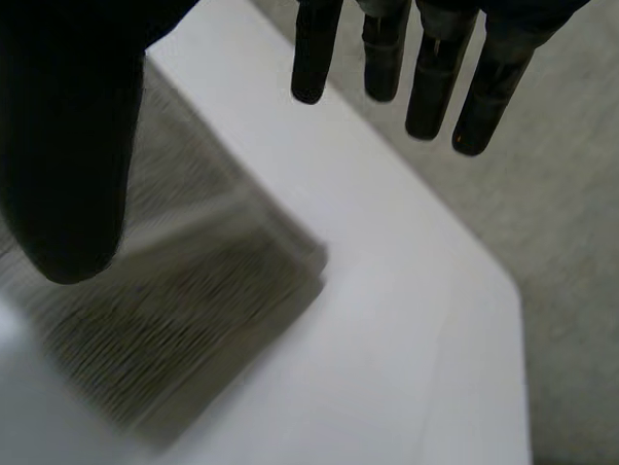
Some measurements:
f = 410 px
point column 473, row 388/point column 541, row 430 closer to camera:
point column 473, row 388
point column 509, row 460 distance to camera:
35.7 cm
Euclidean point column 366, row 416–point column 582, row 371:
58.9 cm
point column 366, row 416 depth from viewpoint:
27.2 cm
